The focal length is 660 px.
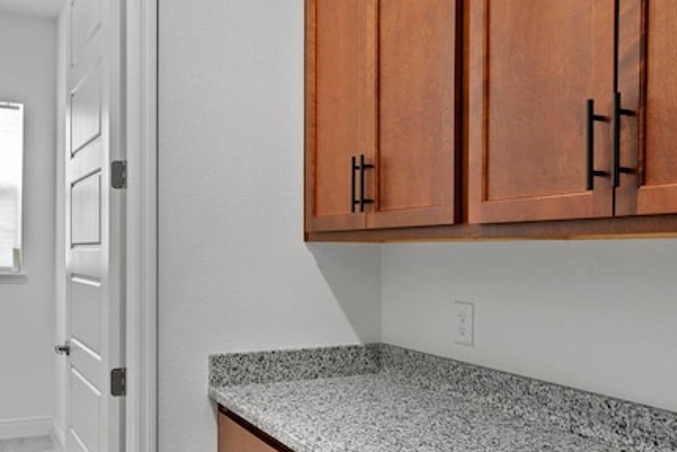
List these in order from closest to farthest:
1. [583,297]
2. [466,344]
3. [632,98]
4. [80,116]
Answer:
[632,98], [583,297], [466,344], [80,116]

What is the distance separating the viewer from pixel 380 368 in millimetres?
2023

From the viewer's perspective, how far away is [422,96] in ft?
4.77

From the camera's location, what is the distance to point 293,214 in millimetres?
1916

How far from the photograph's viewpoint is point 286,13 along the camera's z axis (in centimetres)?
191

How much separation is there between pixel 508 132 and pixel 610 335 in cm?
49

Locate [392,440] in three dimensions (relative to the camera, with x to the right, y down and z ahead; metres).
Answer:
(0.11, 0.43, 1.31)

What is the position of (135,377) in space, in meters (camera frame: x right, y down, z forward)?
(-0.54, 0.40, 1.67)

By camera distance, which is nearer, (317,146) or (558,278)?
(558,278)

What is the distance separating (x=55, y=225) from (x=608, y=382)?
3663mm

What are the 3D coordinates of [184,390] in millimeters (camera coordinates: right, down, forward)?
(-418, 443, 1725)

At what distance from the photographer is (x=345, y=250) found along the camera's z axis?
2.01m

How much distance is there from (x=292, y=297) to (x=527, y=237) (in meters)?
0.84

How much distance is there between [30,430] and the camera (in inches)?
158

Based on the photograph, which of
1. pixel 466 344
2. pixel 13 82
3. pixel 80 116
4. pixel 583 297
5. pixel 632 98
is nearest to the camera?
pixel 632 98

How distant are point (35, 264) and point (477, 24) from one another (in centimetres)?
360

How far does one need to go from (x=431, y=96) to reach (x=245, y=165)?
2.03 ft

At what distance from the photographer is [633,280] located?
136 cm

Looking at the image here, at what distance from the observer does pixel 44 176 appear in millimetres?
4143

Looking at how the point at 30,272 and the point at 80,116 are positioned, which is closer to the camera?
the point at 80,116

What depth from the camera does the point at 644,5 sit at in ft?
3.38

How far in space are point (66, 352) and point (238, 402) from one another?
99 centimetres

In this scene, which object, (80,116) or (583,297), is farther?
(80,116)
